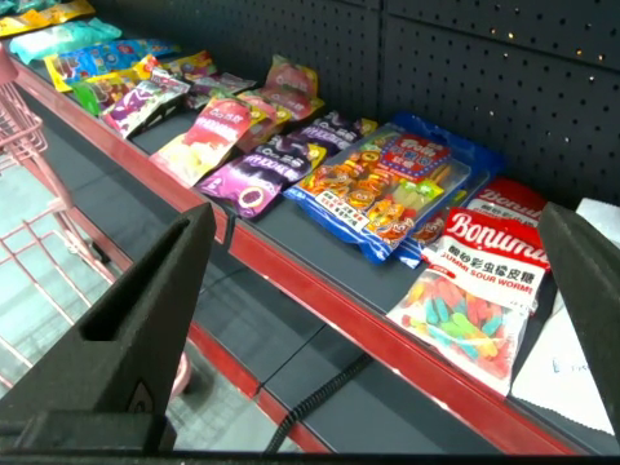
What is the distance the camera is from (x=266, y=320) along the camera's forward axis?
0.909 meters

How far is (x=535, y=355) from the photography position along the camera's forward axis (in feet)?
1.174

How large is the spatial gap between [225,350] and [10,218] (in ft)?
3.102

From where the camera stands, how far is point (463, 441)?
0.691m

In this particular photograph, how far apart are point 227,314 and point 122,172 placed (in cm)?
59.9

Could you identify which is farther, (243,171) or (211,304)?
(211,304)

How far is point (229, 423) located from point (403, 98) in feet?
2.244

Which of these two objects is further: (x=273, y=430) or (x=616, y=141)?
(x=273, y=430)

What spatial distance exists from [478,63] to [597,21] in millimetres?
131

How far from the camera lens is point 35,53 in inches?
35.66

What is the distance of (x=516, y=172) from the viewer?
1.779 ft

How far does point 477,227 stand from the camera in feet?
1.378

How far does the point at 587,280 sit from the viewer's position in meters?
0.097

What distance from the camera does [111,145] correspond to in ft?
2.334

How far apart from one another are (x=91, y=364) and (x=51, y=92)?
90.9 centimetres

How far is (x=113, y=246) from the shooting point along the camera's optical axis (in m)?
1.069

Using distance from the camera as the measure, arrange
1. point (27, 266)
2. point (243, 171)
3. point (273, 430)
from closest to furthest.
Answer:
point (243, 171), point (273, 430), point (27, 266)

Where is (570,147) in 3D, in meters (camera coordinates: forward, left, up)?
(0.474, -0.303, 0.098)

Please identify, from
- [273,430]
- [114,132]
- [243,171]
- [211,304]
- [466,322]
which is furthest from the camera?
[211,304]

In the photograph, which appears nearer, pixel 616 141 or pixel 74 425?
pixel 74 425

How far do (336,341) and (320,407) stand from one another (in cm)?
13.3

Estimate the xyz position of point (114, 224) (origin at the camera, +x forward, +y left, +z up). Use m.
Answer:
(1.127, 0.492, 0.021)

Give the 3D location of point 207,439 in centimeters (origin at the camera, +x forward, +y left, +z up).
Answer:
(84.4, 19.5, -40.2)
